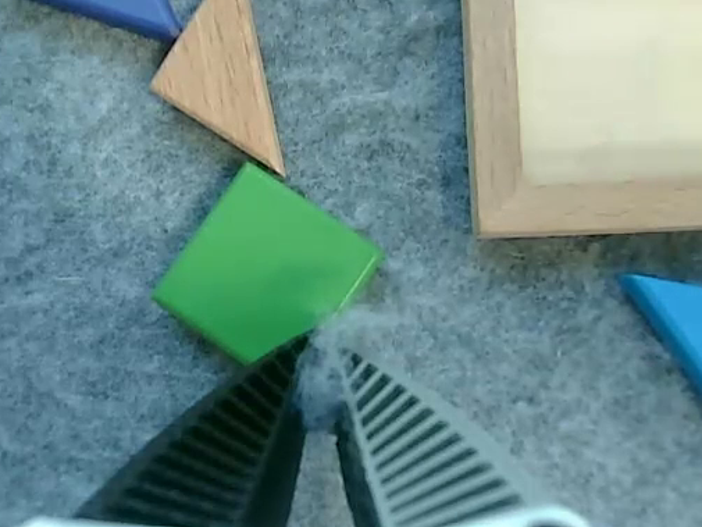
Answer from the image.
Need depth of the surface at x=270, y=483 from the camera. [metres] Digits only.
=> 0.094
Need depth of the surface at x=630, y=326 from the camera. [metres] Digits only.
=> 0.134
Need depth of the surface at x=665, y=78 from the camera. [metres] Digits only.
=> 0.135
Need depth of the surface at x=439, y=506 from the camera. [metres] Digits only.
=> 0.081
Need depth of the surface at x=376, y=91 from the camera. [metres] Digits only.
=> 0.141
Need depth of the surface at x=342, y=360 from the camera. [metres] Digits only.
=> 0.112
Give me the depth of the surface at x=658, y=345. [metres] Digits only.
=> 0.133
